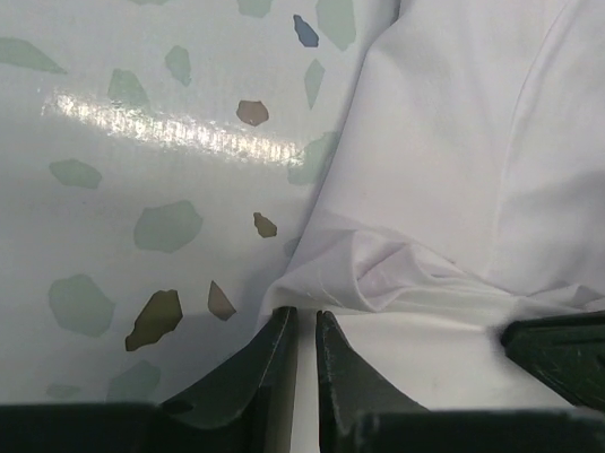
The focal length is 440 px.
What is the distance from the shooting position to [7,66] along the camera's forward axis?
4.21 inches

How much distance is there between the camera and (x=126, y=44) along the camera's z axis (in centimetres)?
11.8

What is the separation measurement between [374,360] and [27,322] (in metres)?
0.12

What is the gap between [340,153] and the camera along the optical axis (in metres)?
0.15

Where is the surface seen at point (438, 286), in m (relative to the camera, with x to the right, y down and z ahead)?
(0.054, 0.024, 0.170)

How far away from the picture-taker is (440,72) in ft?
0.54

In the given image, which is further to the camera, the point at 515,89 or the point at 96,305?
the point at 515,89

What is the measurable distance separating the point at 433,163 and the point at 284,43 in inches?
2.85

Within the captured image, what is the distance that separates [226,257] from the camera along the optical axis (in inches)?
5.47

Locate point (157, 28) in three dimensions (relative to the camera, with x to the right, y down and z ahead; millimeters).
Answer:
(-38, -53, 121)

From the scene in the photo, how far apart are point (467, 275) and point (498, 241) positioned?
26 millimetres

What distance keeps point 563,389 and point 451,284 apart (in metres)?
0.07

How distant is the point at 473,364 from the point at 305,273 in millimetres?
105

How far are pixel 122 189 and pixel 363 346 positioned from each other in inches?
3.93

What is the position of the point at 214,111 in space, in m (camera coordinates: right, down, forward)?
(-0.026, -0.034, 0.132)

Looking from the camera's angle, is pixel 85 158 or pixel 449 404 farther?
pixel 449 404

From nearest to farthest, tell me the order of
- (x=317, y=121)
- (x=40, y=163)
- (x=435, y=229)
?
(x=40, y=163), (x=317, y=121), (x=435, y=229)

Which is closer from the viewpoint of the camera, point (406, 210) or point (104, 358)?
point (104, 358)

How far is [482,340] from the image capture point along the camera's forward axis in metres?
0.20

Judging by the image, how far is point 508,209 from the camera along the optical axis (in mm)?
195

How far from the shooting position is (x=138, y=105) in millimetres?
121

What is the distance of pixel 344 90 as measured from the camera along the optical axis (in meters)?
0.15

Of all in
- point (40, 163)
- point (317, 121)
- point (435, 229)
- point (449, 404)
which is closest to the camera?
point (40, 163)
